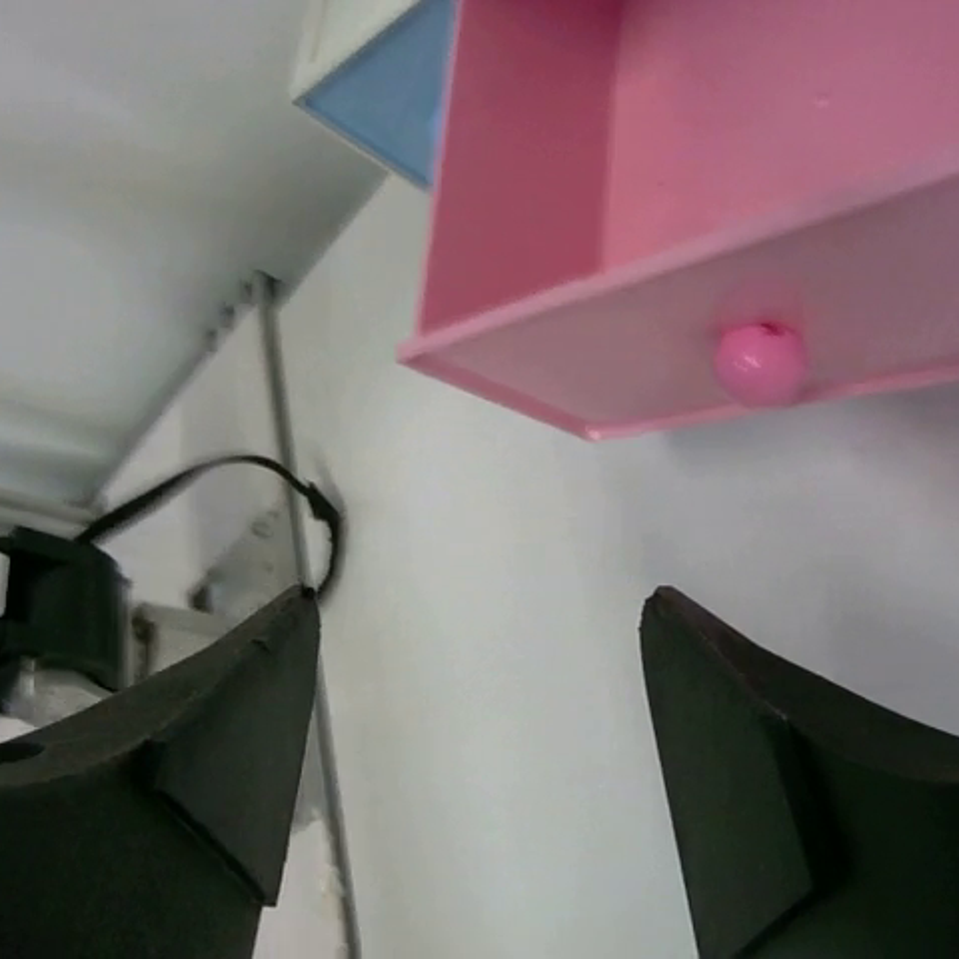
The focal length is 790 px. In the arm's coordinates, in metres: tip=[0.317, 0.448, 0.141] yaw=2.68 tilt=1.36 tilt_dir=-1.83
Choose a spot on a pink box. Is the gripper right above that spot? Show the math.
Pink box: pixel (874, 184)
Spot straight below the gripper: (813, 695)
Offset right in the picture ~ 0.083 m
Offset up in the picture ~ 0.046 m
Picture right, in the arm's axes = (cos(yaw), sin(yaw)) = (cos(2.68), sin(2.68)) = (-0.895, 0.445)
Picture up, in the arm's axes = (-sin(yaw), cos(yaw)) = (-0.445, -0.895)
Move = offset right * picture right + offset up * picture up = 0.083 * (-0.895, 0.445) + 0.046 * (-0.445, -0.895) = (-0.095, -0.004) m
Target = tip + move = (0.317, 0.448) + (-0.095, -0.004) = (0.222, 0.444) m
Distance to move = sqrt((-0.095)**2 + (-0.004)**2) = 0.095 m
Lined up (within 0.02 m)? 0.095 >= 0.02, so no
